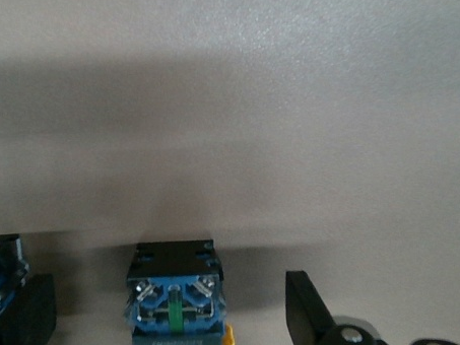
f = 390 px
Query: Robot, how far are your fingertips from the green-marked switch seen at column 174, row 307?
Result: ~2.2cm
